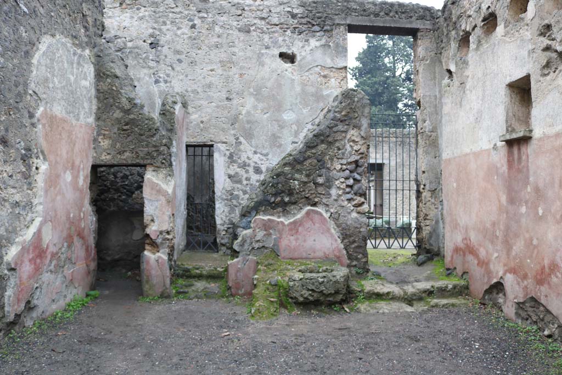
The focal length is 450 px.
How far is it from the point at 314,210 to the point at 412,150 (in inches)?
401

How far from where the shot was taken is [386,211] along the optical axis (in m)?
15.5

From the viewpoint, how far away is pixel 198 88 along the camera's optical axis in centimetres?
770

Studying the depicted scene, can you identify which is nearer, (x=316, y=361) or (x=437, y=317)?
(x=316, y=361)

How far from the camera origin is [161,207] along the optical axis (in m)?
5.89

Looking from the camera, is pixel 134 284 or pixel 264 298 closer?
pixel 264 298

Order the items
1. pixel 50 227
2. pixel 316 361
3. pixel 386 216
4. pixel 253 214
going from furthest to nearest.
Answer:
1. pixel 386 216
2. pixel 253 214
3. pixel 50 227
4. pixel 316 361

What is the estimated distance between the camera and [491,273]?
17.0 ft

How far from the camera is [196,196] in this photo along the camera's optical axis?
28.2ft

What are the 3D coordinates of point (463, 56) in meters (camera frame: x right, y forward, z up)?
(2.54, 6.31, 1.82)

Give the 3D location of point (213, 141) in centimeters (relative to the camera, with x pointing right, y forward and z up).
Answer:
(-114, 766, 78)

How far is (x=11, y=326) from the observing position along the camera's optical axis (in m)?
4.12

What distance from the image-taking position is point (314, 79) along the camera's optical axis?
25.8 feet

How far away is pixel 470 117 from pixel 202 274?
409cm

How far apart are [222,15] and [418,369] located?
645 cm

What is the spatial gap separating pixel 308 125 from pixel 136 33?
3.30 m

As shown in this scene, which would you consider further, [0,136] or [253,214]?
[253,214]

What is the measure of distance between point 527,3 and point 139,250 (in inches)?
251

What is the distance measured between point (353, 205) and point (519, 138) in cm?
211

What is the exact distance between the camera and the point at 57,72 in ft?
16.4

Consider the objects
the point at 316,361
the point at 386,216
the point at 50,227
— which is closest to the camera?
the point at 316,361

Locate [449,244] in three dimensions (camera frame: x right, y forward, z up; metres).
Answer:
(2.40, 6.46, -0.80)

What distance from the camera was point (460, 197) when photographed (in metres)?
6.07
